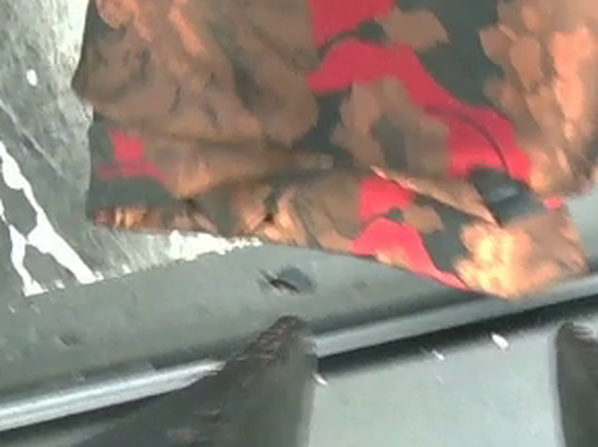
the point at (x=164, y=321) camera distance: 24.3 cm.
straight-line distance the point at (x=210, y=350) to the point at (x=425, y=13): 14.3 cm.
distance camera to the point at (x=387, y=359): 22.6 cm.
